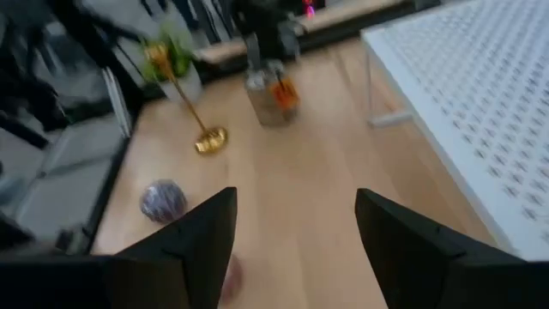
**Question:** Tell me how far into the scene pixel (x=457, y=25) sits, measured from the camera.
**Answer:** 29.4 centimeters

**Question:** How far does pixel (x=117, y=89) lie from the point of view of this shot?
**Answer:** 62.8 centimeters

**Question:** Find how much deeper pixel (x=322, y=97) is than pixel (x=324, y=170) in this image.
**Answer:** 10.9 centimeters

